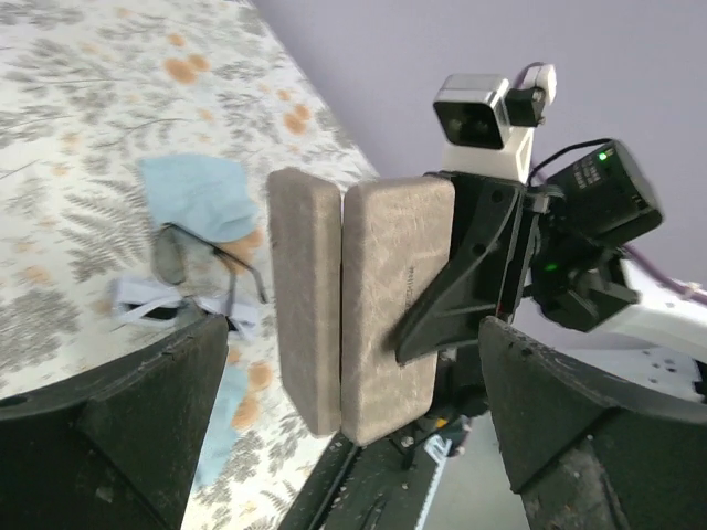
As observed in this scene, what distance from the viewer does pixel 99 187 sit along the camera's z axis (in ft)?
1.412

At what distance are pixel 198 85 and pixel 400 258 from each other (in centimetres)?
48.1

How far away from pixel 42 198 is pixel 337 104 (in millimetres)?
522

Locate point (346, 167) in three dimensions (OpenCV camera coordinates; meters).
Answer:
(-0.015, -0.173, 0.734)

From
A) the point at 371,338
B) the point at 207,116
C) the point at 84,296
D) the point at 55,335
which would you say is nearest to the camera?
the point at 371,338

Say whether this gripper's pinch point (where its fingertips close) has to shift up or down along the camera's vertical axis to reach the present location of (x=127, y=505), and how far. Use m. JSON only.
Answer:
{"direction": "down", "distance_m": 0.028}

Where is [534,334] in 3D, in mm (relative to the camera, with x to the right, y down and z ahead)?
(359, 130, 859)

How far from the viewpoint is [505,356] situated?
121mm

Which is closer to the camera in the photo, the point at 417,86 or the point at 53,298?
the point at 53,298

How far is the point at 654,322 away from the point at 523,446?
346 millimetres

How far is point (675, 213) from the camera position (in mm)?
652

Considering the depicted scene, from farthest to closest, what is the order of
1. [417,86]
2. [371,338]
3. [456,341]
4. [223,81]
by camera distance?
[417,86] > [223,81] > [456,341] > [371,338]

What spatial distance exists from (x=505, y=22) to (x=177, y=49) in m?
0.468

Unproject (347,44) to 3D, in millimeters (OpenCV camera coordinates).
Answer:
(-13, -385, 734)

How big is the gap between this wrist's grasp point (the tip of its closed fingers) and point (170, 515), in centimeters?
7.5

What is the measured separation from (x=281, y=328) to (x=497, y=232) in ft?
0.476

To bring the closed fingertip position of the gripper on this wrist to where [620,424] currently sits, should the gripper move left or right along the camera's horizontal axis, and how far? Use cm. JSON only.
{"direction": "right", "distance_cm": 4.5}

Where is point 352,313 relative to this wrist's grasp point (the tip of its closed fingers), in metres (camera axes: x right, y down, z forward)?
(0.001, 0.004, 0.082)

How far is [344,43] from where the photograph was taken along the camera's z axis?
0.735 meters

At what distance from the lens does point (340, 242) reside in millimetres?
225

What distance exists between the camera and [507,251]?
25.9 cm

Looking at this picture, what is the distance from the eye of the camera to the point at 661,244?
68.4 centimetres

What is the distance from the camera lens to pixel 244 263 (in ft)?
1.687

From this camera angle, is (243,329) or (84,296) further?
(243,329)

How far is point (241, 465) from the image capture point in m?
0.418

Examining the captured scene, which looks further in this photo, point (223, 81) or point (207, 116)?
point (223, 81)

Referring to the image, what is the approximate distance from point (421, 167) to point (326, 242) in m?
0.608
